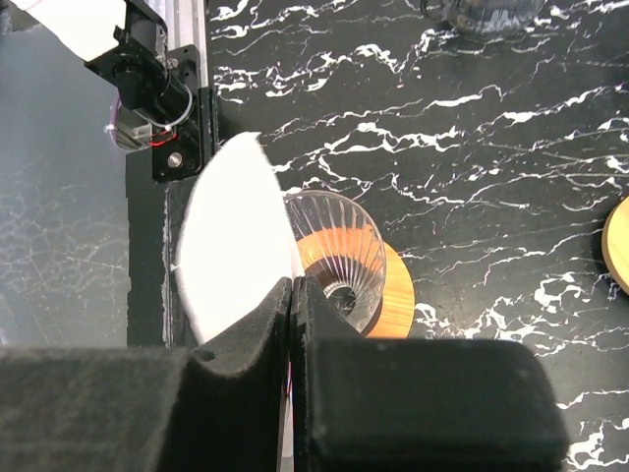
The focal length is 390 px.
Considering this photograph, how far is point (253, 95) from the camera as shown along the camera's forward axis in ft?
1.618

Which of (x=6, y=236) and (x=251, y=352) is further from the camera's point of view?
(x=6, y=236)

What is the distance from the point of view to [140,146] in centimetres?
51.5

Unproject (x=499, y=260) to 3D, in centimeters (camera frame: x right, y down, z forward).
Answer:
(18.0, 2.0, 37.6)

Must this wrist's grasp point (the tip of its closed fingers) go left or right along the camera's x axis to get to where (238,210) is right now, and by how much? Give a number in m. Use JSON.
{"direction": "left", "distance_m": 0.024}

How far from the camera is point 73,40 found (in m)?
0.355

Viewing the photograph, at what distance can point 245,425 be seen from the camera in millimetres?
52

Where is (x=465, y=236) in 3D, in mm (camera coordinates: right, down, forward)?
(151, -3, 389)

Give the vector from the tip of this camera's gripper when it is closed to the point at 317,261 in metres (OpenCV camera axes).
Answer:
(0.010, -0.002, 0.111)

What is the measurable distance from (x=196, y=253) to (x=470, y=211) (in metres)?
0.316

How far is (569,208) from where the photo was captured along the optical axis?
37.4 centimetres

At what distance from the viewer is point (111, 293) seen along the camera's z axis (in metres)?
0.466

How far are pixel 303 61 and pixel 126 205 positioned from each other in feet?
0.958

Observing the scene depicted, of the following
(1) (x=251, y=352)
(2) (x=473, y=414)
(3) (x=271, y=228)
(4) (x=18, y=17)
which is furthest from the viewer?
(4) (x=18, y=17)

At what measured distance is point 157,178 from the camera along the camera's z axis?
0.489 metres

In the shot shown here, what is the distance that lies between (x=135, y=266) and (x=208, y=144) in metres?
0.176

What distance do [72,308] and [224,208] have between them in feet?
1.386

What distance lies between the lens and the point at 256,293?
14.7cm

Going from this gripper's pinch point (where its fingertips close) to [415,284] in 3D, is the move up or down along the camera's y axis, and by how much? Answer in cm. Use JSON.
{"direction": "down", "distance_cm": 2.8}

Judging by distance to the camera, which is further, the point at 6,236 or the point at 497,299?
the point at 6,236

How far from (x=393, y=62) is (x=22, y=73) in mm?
586

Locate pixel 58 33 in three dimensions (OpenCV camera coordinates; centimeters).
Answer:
(-23.4, -18.7, 34.8)

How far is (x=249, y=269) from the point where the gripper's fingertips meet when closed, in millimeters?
19

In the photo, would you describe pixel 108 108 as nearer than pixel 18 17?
Yes

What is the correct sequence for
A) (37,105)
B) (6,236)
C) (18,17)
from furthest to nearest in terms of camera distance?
(18,17) > (37,105) > (6,236)

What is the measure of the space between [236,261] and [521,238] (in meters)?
0.323

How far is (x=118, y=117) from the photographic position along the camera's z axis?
53.6 centimetres
